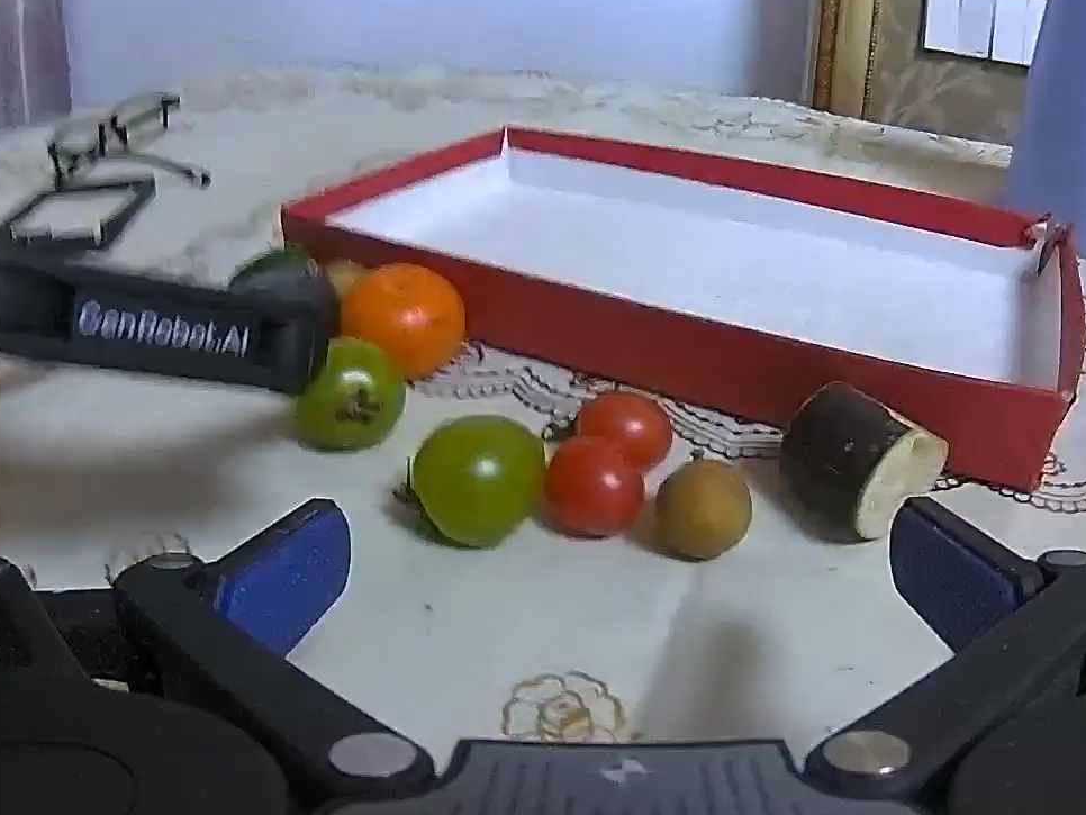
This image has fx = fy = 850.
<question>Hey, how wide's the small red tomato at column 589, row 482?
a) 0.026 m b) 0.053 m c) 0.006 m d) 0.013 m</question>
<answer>a</answer>
